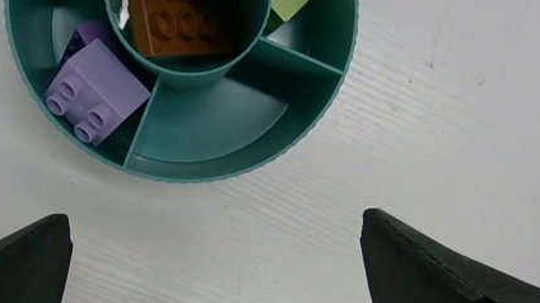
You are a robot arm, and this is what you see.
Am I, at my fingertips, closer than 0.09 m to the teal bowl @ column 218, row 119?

No

